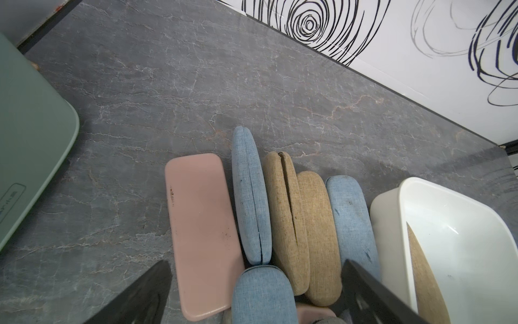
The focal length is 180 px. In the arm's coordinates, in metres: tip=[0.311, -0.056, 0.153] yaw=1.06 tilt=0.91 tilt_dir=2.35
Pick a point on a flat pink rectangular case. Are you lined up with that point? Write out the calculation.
Flat pink rectangular case: at (201, 230)
Spot straight below the gripper: (222, 255)
Offset right in the picture ~ -0.024 m
Offset up in the picture ~ 0.023 m
Picture right, in the arm's axes = (cos(yaw), sin(yaw)) = (cos(1.06), sin(1.06)) = (0.489, 0.872)
Picture up, in the arm's axes = (-sin(yaw), cos(yaw)) = (-0.872, 0.489)
Move = offset right * picture right + offset up * picture up = -0.024 * (0.489, 0.872) + 0.023 * (-0.872, 0.489) = (-0.032, -0.010) m
Goal = tip + move = (0.311, -0.056) + (-0.032, -0.010) = (0.279, -0.066) m
Distance to move = sqrt((-0.032)**2 + (-0.010)**2) = 0.034 m
Lined up (within 0.02 m)? 0.034 >= 0.02, so no
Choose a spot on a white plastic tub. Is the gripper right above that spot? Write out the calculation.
White plastic tub: at (393, 224)
Spot straight below the gripper: (222, 255)
Offset right in the picture ~ 0.238 m
Offset up in the picture ~ 0.032 m
Picture right, in the arm's axes = (cos(yaw), sin(yaw)) = (cos(1.06), sin(1.06)) = (0.489, 0.872)
Picture up, in the arm's axes = (-sin(yaw), cos(yaw)) = (-0.872, 0.489)
Move = offset right * picture right + offset up * picture up = 0.238 * (0.489, 0.872) + 0.032 * (-0.872, 0.489) = (0.088, 0.223) m
Goal = tip + move = (0.311, -0.056) + (0.088, 0.223) = (0.399, 0.167) m
Distance to move = sqrt(0.088**2 + 0.223**2) = 0.240 m
Lined up (within 0.02 m)? 0.240 >= 0.02, so no
